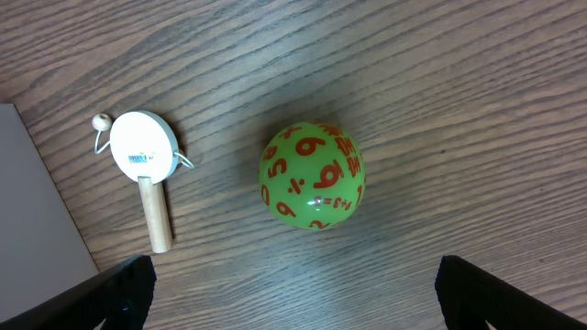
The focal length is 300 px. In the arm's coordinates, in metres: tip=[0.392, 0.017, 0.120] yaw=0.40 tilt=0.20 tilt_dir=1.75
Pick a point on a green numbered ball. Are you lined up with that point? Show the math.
Green numbered ball: pixel (313, 165)
Where the gripper would land: (285, 201)
Gap right in the picture ≈ 0.014 m
Gap up in the picture ≈ 0.019 m
Picture right, in the arm's axes = (cos(yaw), sin(yaw)) = (cos(0.40), sin(0.40)) = (0.921, 0.389)
Picture up, in the arm's axes = (-sin(yaw), cos(yaw)) = (-0.389, 0.921)
Move = gap right × picture right + gap up × picture up = 0.014 × (0.921, 0.389) + 0.019 × (-0.389, 0.921) = (0.006, 0.023) m
Target = tip + move = (0.392, 0.017) + (0.006, 0.023) = (0.398, 0.040) m
Distance to move = √(0.006² + 0.023²) = 0.024 m
Lined up (within 0.02 m)? 0.024 ≥ 0.02, so no
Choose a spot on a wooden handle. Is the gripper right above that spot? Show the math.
Wooden handle: pixel (151, 191)
Where the gripper would land: (285, 201)
Gap right in the picture ≈ -0.092 m
Gap up in the picture ≈ -0.011 m (as if seen from straight overhead; perspective puts the point's pixel above the landing spot)
Picture right, in the arm's axes = (cos(yaw), sin(yaw)) = (cos(0.40), sin(0.40)) = (0.921, 0.389)
Picture up, in the arm's axes = (-sin(yaw), cos(yaw)) = (-0.389, 0.921)
Move = gap right × picture right + gap up × picture up = -0.092 × (0.921, 0.389) + (-0.011) × (-0.389, 0.921) = (-0.080, -0.046) m
Target = tip + move = (0.392, 0.017) + (-0.080, -0.046) = (0.312, -0.029) m
Distance to move = √((-0.080)² + (-0.046)²) = 0.092 m
Lined up (within 0.02 m)? 0.092 ≥ 0.02, so no
